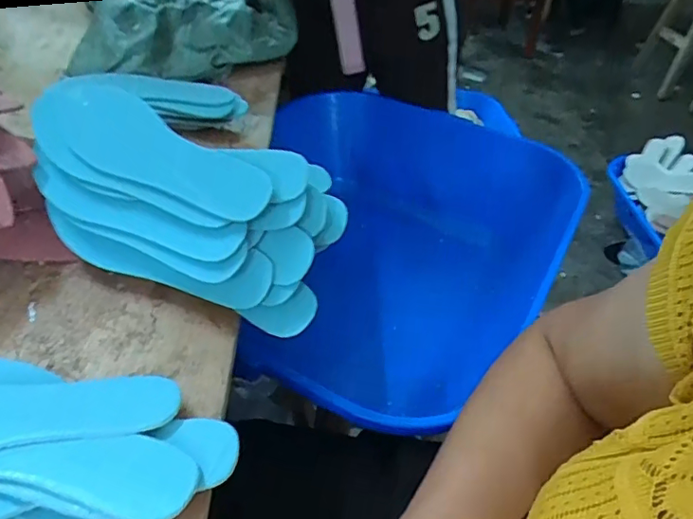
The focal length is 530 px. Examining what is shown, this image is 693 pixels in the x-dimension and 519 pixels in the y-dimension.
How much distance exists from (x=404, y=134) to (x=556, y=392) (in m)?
0.694

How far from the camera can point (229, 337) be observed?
0.429 meters

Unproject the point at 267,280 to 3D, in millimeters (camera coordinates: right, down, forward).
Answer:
(-64, 17, 436)

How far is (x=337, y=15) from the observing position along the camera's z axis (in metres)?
0.745

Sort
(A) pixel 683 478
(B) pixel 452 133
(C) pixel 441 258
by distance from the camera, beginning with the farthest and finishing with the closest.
1. (C) pixel 441 258
2. (B) pixel 452 133
3. (A) pixel 683 478

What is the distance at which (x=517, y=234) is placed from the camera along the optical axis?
3.607 ft

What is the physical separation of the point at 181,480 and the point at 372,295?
2.696ft

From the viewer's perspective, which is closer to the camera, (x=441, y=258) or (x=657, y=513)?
(x=657, y=513)

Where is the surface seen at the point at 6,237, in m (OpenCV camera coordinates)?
(-0.308, -0.020, 0.482)

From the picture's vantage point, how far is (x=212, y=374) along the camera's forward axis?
400 mm

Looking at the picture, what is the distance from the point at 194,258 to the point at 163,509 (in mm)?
190

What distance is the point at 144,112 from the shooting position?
460 millimetres

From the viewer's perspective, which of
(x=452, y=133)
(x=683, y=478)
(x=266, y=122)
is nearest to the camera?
(x=683, y=478)

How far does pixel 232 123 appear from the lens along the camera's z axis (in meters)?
0.661

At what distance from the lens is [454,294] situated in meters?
1.184

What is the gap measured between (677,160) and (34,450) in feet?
6.195

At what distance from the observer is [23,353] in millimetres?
406

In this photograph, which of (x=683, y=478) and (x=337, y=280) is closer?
(x=683, y=478)

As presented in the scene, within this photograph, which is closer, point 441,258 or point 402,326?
point 441,258

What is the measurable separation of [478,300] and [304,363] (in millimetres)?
421

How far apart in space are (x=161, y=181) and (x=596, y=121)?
8.276ft

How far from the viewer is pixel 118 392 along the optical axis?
0.362 metres

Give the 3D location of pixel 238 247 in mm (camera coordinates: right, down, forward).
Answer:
(-86, -9, 423)
